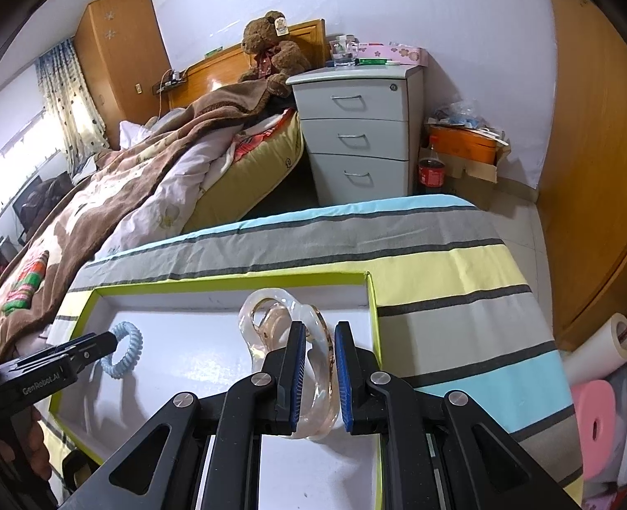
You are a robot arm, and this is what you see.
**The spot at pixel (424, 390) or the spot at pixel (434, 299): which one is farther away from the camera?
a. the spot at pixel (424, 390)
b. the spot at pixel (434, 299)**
b. the spot at pixel (434, 299)

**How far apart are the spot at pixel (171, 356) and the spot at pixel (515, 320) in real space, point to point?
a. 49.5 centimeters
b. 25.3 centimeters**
b. 25.3 centimeters

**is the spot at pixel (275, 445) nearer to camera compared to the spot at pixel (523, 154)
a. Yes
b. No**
a. Yes

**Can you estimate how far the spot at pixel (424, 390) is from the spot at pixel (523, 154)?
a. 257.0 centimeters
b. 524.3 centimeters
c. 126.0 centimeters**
c. 126.0 centimeters

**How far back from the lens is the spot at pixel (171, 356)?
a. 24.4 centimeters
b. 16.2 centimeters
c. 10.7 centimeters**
b. 16.2 centimeters

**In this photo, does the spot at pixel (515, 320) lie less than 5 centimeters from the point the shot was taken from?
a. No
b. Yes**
a. No

